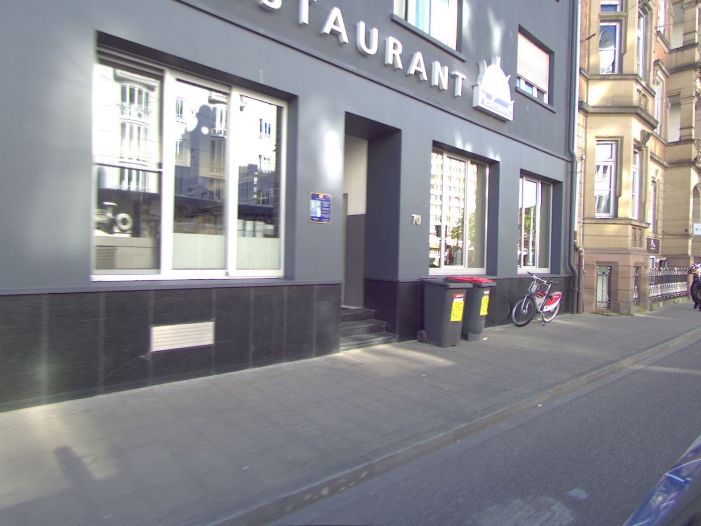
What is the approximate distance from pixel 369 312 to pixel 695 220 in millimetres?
18430

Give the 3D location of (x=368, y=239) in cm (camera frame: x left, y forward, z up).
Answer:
(-31, 769, 40)

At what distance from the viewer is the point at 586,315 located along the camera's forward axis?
11.2 metres

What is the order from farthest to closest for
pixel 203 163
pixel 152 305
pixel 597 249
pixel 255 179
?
pixel 597 249
pixel 203 163
pixel 255 179
pixel 152 305

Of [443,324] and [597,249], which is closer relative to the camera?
[443,324]

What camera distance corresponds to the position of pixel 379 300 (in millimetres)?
7432

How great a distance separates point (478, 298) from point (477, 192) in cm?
319

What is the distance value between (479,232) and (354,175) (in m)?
3.37

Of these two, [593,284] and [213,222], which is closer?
[213,222]

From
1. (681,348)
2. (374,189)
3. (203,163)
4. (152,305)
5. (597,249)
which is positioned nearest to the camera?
(152,305)

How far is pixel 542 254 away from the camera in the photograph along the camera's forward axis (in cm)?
1204

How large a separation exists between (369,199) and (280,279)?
2.85 metres

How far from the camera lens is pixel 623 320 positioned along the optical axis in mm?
10763

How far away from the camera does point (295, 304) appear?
220 inches

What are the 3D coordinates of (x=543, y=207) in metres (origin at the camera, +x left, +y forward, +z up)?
(-5.21, 12.06, 1.45)

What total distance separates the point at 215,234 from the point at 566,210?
32.2 ft

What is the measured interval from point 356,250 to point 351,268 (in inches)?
14.2

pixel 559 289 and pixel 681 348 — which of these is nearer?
pixel 681 348

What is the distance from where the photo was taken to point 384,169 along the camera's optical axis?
290 inches

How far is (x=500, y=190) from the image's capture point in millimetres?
9283

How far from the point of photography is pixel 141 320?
14.0 feet

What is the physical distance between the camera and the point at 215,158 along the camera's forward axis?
7274 mm

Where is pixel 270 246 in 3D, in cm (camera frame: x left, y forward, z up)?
(106, 573, 22)
